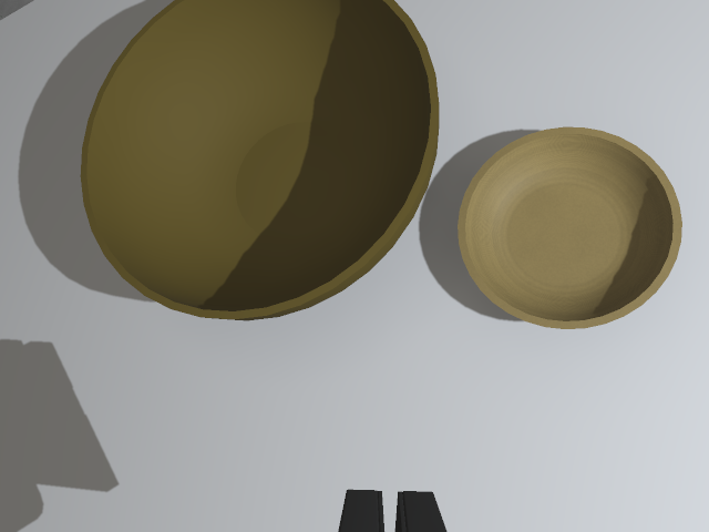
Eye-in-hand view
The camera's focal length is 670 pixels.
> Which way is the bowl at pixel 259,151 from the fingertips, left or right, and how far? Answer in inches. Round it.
Left: 2 inches.
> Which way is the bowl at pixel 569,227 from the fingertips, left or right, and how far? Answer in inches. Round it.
Right: 3 inches.
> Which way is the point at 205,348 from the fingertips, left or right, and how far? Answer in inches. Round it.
Left: 3 inches.
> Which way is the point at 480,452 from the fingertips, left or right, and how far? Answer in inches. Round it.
Right: 2 inches.
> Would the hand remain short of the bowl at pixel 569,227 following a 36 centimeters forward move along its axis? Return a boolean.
False
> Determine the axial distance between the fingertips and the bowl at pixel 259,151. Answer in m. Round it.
About 0.22 meters.
